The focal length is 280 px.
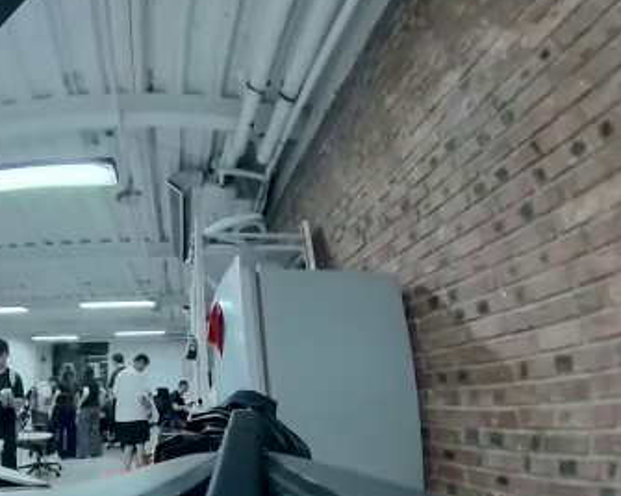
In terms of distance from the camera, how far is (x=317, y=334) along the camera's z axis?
2.355 feet

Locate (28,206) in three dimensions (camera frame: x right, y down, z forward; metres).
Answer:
(-2.581, -0.568, 1.861)

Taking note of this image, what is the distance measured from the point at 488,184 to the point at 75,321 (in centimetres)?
473.7

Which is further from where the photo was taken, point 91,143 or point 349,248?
point 91,143

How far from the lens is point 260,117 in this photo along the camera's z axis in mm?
1716

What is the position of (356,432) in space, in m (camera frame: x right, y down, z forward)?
(0.144, 0.476, 0.647)

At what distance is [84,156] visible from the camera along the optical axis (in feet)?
5.604

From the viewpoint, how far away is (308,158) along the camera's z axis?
69.42 inches

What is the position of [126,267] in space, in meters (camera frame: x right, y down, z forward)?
(-2.245, 0.157, 2.982)

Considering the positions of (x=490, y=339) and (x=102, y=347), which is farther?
(x=102, y=347)

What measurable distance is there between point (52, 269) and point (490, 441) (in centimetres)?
415.4

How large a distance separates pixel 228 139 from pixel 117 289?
2.732 meters

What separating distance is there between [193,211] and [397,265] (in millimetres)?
1764

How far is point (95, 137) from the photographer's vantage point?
1.614m

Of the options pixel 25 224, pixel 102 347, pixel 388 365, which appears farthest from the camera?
pixel 102 347

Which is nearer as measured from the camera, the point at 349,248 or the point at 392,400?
the point at 392,400

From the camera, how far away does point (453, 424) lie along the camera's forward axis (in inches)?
28.42

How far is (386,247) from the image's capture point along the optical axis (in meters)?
1.111

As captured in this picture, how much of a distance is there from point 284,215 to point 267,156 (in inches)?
19.65

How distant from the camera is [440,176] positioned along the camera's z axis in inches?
35.37

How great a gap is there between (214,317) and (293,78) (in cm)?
116.5

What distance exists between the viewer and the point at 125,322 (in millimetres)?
3228

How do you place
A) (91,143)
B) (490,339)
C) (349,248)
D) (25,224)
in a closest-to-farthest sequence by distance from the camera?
(490,339)
(349,248)
(91,143)
(25,224)
